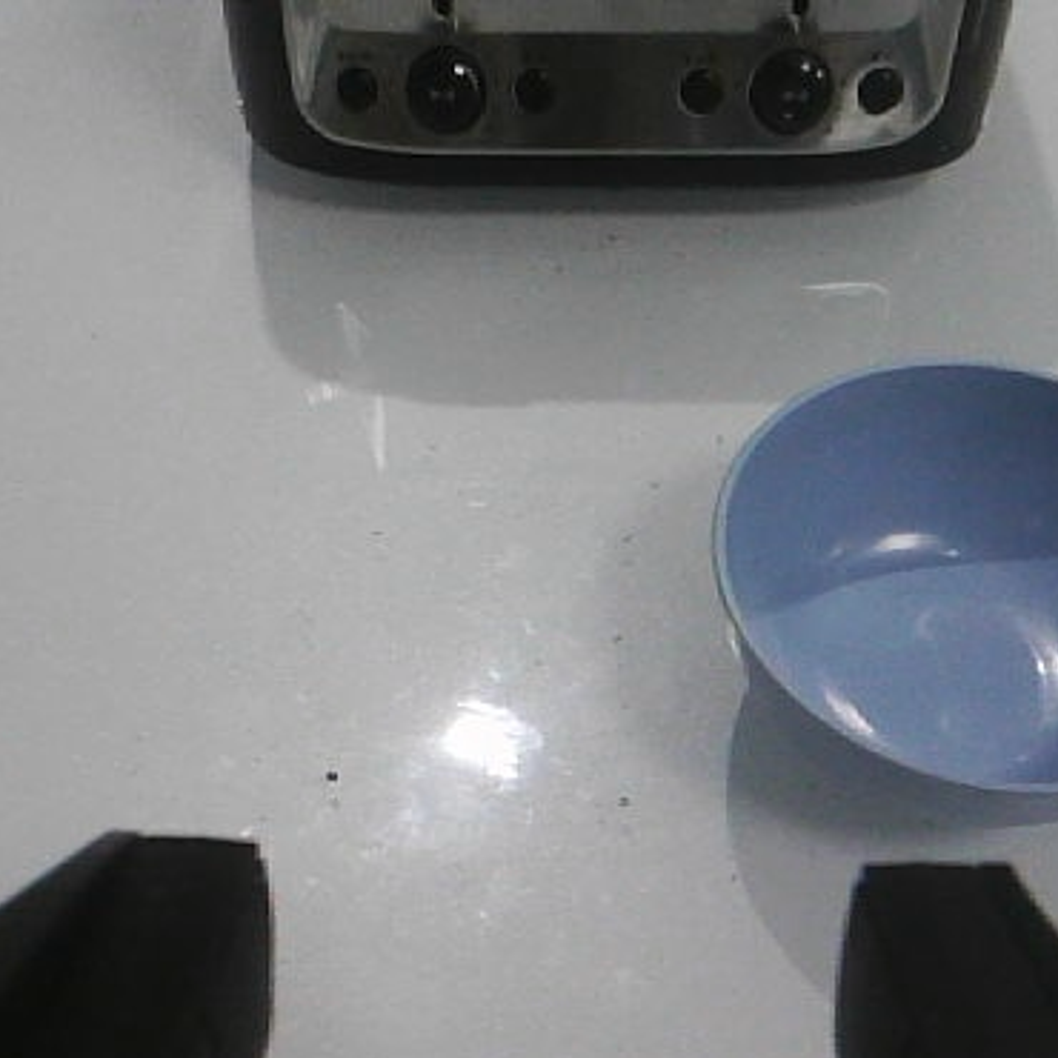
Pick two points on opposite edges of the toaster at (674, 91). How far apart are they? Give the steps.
Real span ≈ 25.6 cm
Edge pixels: (241, 91), (990, 91)
Span in pixels = 990 - 241 = 749 px
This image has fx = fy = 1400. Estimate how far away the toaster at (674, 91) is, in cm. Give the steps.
Depth = focal length · real span / span in pixels = 1400 · 25.6 / 749 = 47.9 cm
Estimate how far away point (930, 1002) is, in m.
0.094
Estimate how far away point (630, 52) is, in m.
0.467
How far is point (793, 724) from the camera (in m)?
0.346
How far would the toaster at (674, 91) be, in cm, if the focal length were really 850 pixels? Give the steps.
Depth = focal length · real span / span in pixels = 850 · 25.6 / 749 = 29.1 cm
